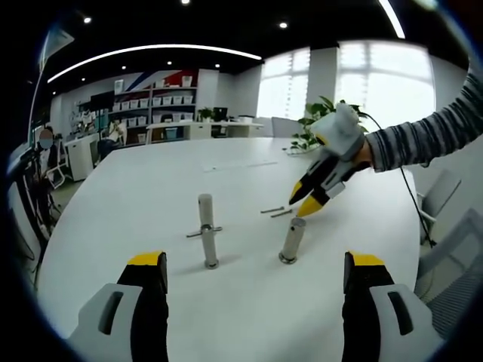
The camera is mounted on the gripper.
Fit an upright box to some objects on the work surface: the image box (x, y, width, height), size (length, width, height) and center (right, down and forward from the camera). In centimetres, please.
metal cylinder: [201, 225, 18, 44]; [1.6, 0.6, 6.3]; [-3.7, 7.9, 16.8] cm
metal cylinder: [278, 217, 28, 47]; [1.8, 1.7, 6.4]; [6.3, 7.9, 18.3] cm

